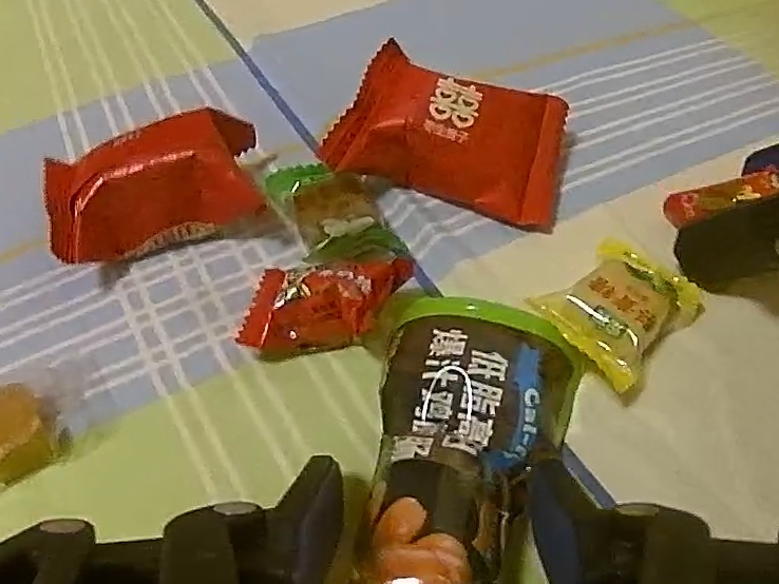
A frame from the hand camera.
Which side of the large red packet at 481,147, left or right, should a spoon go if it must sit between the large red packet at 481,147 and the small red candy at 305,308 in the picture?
left
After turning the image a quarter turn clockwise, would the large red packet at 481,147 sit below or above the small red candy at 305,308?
below
